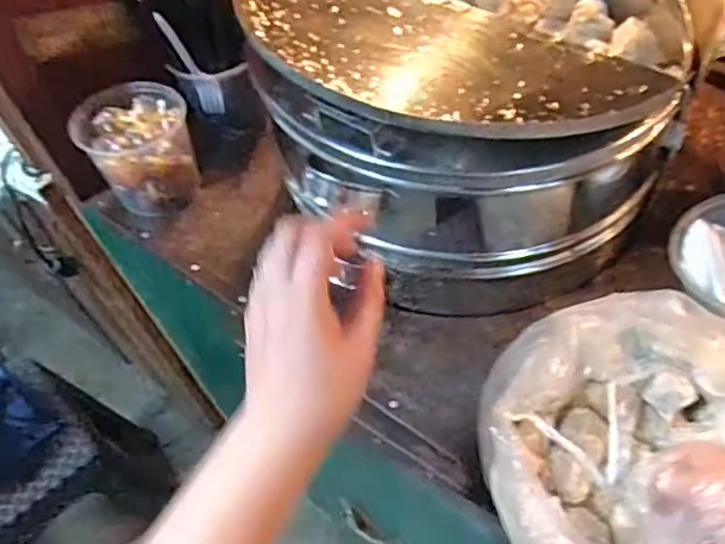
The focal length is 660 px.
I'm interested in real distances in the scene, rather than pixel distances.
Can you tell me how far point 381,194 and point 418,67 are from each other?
10.5 centimetres

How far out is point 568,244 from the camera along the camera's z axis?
2.080ft

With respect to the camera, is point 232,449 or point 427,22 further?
point 427,22

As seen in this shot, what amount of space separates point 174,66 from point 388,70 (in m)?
0.354

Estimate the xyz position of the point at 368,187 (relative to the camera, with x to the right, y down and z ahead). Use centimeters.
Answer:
(0.7, -6.7, 54.1)

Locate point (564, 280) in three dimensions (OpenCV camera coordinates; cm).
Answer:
(20.2, 0.9, 64.3)

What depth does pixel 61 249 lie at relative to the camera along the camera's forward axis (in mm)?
1155

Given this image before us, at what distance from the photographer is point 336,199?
0.547 meters

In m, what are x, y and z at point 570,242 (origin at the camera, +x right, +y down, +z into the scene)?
(0.205, -0.029, 0.634)

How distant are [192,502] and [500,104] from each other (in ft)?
1.142

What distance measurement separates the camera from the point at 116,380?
1.822m

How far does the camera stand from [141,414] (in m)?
1.800

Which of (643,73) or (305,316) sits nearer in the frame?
(305,316)

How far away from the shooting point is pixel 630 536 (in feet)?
1.440

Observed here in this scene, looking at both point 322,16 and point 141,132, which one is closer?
point 322,16

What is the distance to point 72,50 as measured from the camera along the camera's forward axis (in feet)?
2.436

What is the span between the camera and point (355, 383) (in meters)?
0.379

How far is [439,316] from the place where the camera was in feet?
2.114

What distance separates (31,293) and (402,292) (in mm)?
1561

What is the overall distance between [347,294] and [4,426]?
92.7 centimetres

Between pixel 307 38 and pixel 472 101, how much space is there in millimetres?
151

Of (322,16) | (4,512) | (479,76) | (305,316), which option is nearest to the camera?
(305,316)

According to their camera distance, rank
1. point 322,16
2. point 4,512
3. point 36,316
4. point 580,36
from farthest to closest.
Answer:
1. point 36,316
2. point 4,512
3. point 580,36
4. point 322,16
